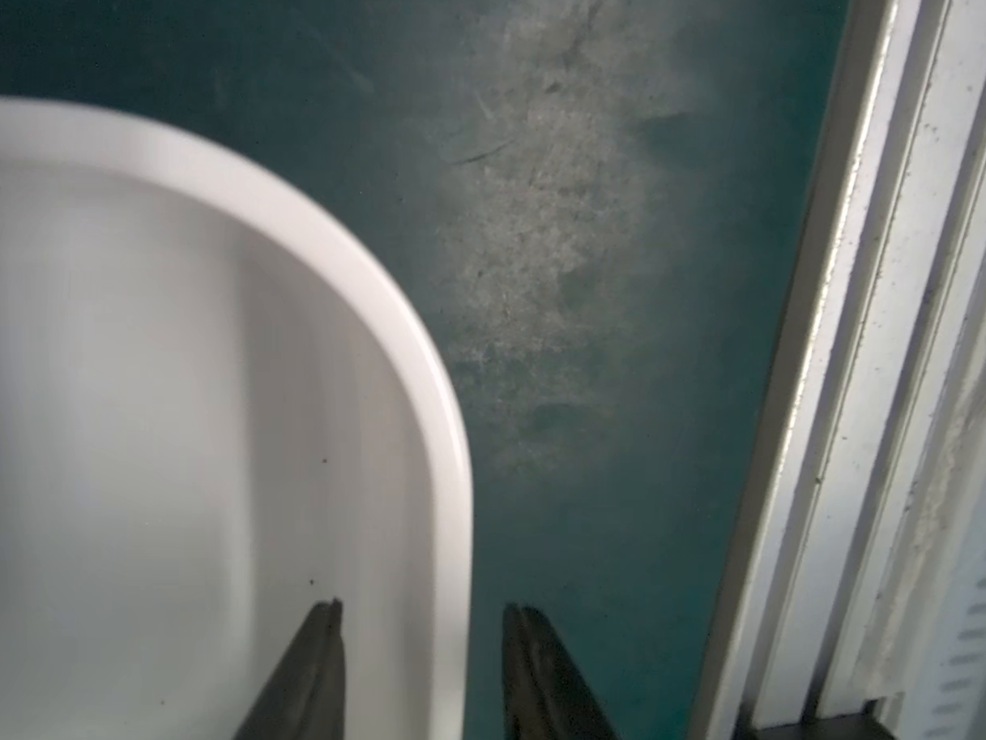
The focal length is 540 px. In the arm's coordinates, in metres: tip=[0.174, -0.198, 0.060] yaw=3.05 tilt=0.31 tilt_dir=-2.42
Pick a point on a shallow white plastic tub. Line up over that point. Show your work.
Shallow white plastic tub: pixel (62, 414)
Going straight down, the gripper lands at: (432, 641)
Error right in the image: about -0.070 m
Error up in the image: about 0.029 m
Image right, in the arm's axes = (cos(yaw), sin(yaw)) = (cos(3.05), sin(3.05)) = (-0.996, 0.091)
Image up, in the arm's axes = (-sin(yaw), cos(yaw)) = (-0.091, -0.996)
Move = error right * image right + error up * image up = -0.070 * (-0.996, 0.091) + 0.029 * (-0.091, -0.996) = (0.067, -0.035) m
Goal = tip + move = (0.174, -0.198) + (0.067, -0.035) = (0.241, -0.233) m
Length of the move = sqrt(0.067^2 + (-0.035)^2) = 0.076 m
Already lined up (within 0.02 m)? 0.076 >= 0.02, so no
